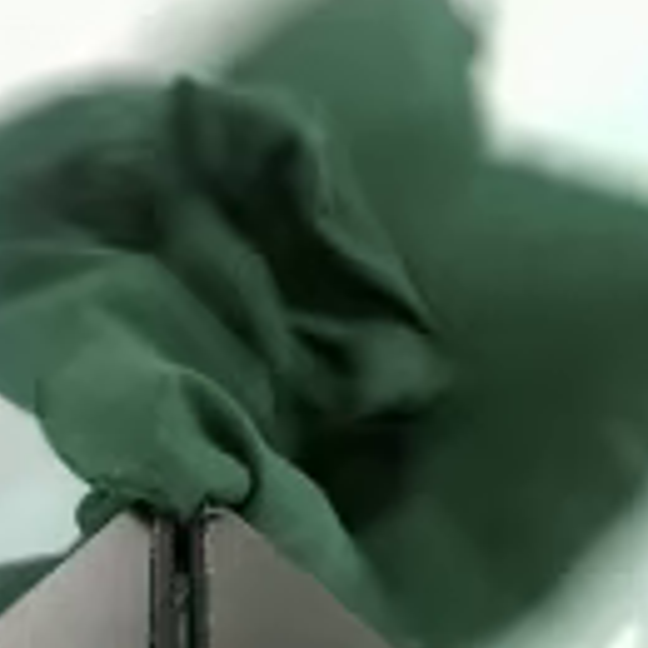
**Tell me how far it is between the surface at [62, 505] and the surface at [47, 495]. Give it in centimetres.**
0.8cm

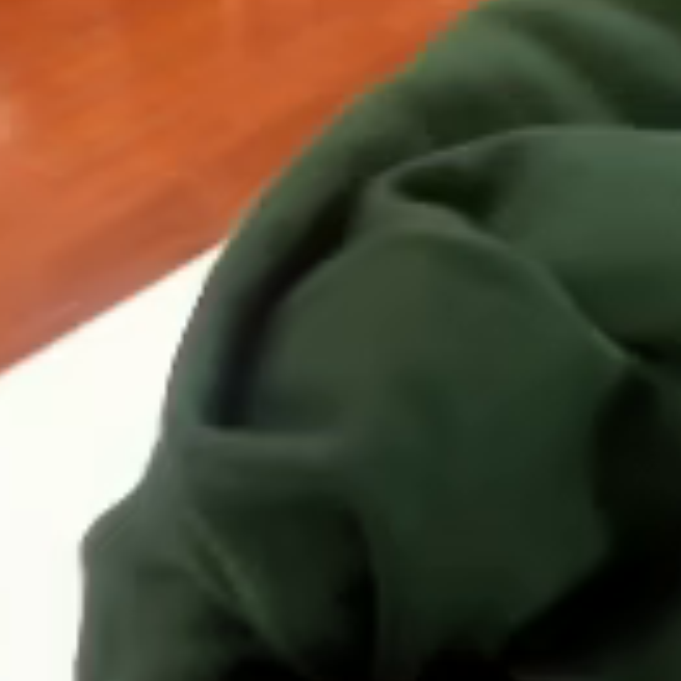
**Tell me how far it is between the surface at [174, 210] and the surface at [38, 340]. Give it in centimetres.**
13.5cm

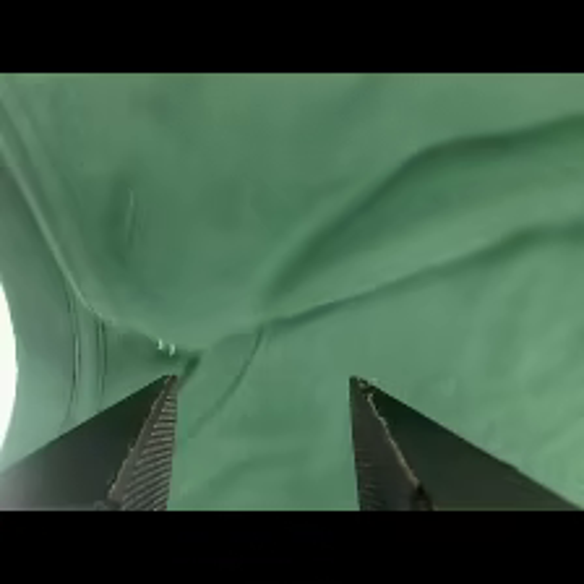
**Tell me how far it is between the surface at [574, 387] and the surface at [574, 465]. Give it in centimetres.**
6.2cm

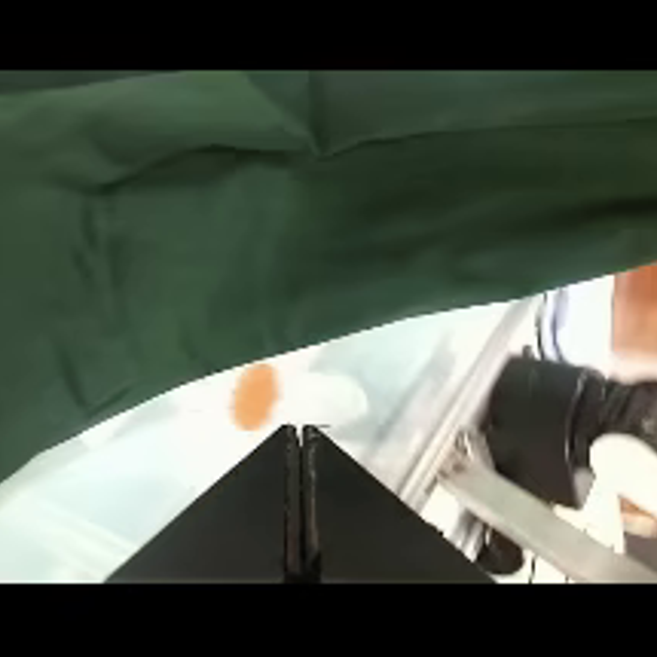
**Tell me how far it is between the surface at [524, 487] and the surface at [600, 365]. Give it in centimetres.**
32.8cm

